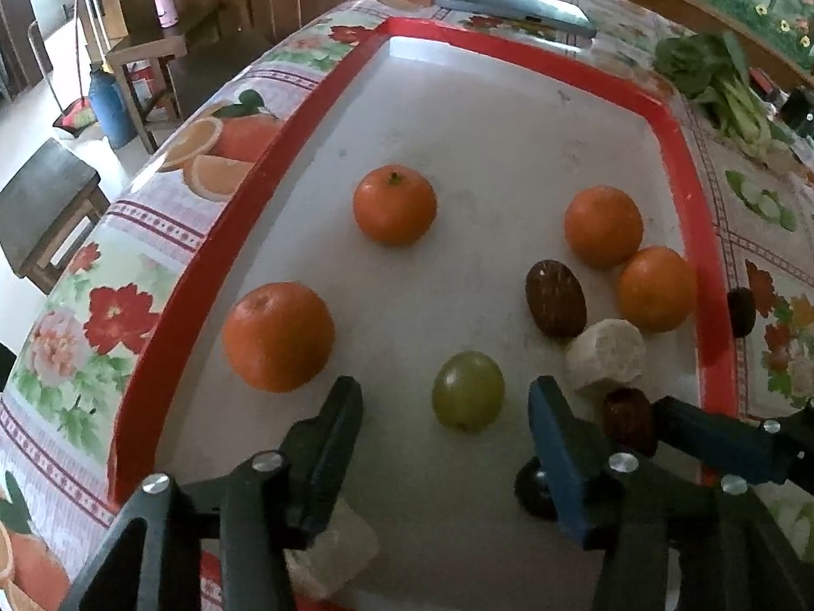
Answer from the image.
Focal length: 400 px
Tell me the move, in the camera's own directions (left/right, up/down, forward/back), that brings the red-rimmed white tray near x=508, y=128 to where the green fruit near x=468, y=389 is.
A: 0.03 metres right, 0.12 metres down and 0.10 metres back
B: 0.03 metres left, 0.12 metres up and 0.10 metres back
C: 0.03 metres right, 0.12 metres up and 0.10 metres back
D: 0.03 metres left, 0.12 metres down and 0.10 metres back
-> D
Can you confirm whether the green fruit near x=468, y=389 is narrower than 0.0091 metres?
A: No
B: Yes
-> A
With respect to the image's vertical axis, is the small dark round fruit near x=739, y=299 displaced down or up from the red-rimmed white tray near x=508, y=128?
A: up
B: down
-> B
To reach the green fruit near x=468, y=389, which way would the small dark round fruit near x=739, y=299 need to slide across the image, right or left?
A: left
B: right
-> A
